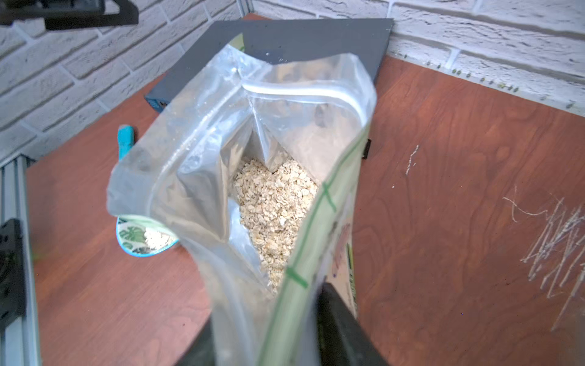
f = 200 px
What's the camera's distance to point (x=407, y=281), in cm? 22.6 cm
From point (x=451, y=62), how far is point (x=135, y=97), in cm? 72.6 cm
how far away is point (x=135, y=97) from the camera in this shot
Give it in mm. 553 mm
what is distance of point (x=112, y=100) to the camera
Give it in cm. 57.1 cm
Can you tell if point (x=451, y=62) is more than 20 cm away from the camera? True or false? true
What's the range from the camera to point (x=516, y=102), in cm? 31.0 cm
